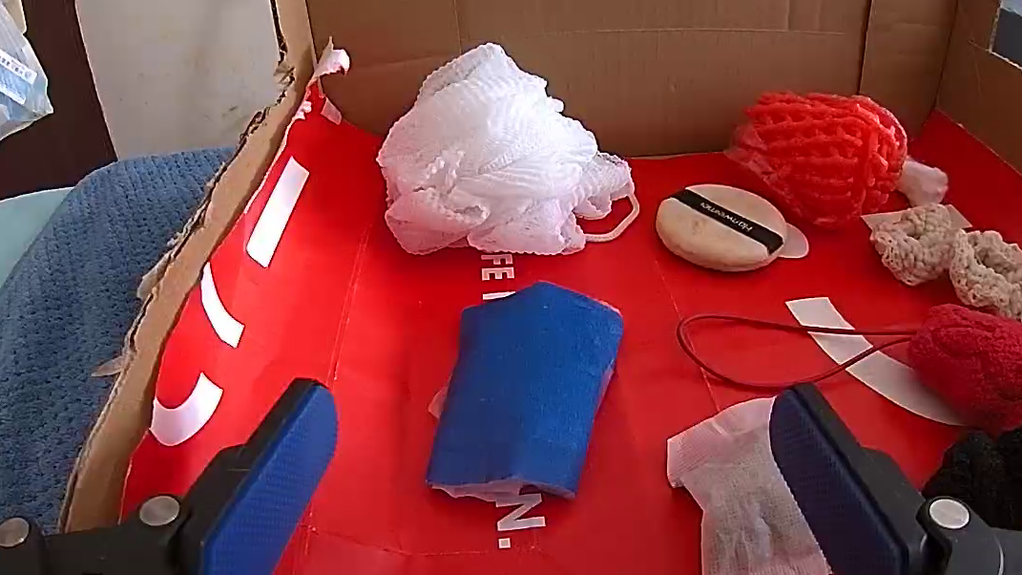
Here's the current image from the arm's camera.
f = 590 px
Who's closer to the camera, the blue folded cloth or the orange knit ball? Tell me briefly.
Going with the blue folded cloth.

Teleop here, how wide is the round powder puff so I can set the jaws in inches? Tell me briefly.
My estimate is 2.1 inches.

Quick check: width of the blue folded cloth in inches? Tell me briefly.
Approximately 1.7 inches.

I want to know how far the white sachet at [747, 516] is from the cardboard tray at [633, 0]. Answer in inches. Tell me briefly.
Around 8.6 inches, point to point.

